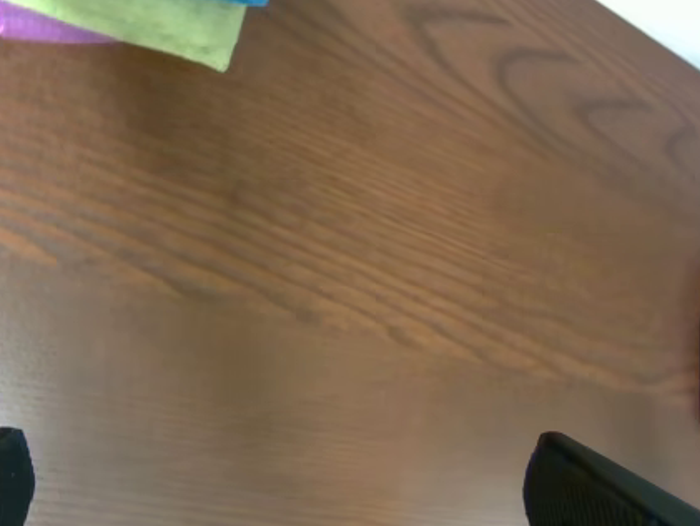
- tool tip to the green cloth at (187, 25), distance please
I need it in cm.
- 27.5 cm
